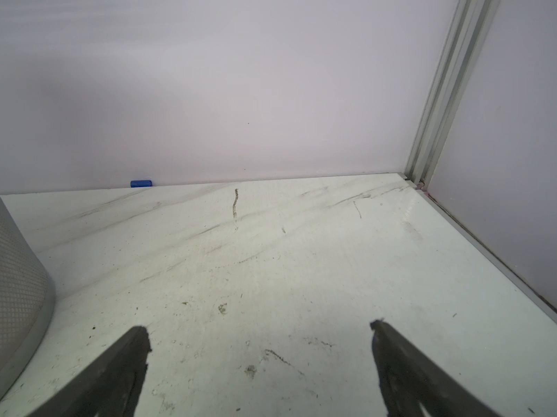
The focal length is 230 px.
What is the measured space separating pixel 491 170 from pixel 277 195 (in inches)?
11.18

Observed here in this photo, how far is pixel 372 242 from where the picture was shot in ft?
0.957

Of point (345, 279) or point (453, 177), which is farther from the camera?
point (453, 177)

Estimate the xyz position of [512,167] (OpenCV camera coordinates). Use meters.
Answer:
(0.280, -0.047, 0.311)

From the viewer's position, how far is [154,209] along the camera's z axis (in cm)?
33.2

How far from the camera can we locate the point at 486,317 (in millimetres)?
225

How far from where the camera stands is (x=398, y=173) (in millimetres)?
462

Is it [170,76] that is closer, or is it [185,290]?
[185,290]

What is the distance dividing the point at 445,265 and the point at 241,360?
227mm

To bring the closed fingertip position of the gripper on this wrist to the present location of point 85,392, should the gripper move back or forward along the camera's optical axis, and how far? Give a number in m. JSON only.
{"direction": "back", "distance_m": 0.036}

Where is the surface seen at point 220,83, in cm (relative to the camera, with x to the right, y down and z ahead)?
(-8.9, -17.8, 34.3)

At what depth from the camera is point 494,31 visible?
31.7 centimetres

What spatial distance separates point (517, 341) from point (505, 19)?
13.26 inches

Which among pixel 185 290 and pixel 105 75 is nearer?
pixel 185 290

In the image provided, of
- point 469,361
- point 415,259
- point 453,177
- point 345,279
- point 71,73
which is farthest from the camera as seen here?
point 453,177

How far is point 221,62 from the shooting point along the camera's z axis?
0.329 meters

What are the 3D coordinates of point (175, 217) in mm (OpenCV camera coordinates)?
(-147, 11, 318)

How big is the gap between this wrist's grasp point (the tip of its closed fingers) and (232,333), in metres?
0.121

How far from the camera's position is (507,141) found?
1.029ft

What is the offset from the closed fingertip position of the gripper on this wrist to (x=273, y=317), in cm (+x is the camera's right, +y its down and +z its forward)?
(0.5, 4.3, 11.8)

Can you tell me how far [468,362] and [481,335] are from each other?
31 millimetres

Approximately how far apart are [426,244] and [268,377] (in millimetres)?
226

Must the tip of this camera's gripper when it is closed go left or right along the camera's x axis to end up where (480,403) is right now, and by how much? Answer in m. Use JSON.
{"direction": "right", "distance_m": 0.059}

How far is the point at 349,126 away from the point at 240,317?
0.332 metres

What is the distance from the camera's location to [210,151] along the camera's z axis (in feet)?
1.312

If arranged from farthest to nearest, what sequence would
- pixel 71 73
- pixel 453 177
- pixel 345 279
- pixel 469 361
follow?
pixel 453 177
pixel 71 73
pixel 345 279
pixel 469 361

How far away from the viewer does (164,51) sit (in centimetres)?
31.2
